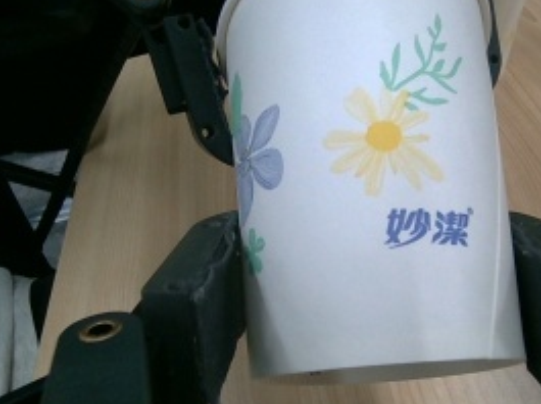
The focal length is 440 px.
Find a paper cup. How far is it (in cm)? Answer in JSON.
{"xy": [374, 213], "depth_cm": 7.1}
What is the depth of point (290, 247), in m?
0.074
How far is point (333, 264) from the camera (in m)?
0.071
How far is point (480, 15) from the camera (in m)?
0.091
